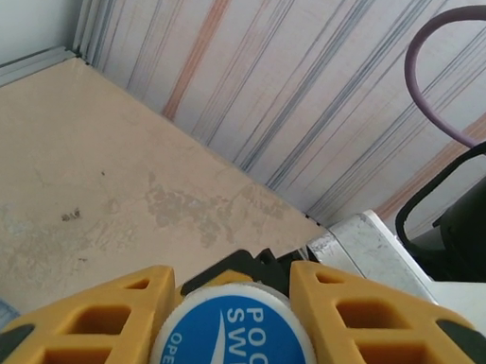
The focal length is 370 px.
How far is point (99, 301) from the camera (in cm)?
7.2
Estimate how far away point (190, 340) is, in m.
0.069
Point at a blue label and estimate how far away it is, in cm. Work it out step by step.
Location: (232, 335)
Edge pixels: (170, 334), (294, 334)
Span in pixels = 294 - 170 = 124 px
Actual span: about 2.3 cm
Depth = focal length * actual span / span in pixels = 370 * 2.3 / 124 = 6.9 cm
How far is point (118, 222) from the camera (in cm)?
57.7
